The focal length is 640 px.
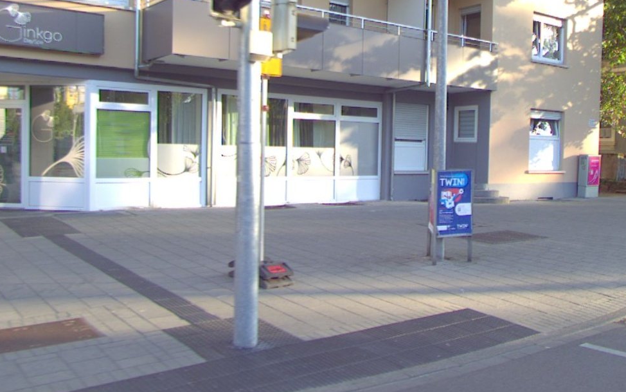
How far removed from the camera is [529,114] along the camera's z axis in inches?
724

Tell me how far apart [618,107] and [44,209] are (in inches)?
832

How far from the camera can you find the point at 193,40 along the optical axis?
12.0 metres

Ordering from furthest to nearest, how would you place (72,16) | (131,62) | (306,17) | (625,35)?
(625,35)
(131,62)
(72,16)
(306,17)

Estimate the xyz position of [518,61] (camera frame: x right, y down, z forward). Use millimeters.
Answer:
(5873, -3701, 17978)

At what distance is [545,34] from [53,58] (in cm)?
1399

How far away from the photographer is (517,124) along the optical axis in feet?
59.6

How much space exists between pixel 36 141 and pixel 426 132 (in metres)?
10.2

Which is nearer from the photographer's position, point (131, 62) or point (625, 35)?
point (131, 62)

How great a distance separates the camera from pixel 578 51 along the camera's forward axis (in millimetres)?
19686

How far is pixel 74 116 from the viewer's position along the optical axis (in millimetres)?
15152

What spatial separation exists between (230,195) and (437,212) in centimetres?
717

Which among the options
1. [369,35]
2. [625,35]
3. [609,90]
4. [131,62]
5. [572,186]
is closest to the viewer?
[131,62]

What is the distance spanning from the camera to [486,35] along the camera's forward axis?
57.4 ft

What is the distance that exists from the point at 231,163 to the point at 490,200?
704cm

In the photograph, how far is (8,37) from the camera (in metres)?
11.5

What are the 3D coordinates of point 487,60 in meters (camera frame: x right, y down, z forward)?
(4.70, -3.53, 16.97)

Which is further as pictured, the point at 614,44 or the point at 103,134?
the point at 614,44

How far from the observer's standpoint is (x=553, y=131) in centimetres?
1947

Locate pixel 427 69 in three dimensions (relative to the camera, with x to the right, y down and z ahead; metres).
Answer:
(2.86, -3.02, 15.71)

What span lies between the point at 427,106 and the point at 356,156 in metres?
2.83

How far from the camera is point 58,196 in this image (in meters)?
13.1
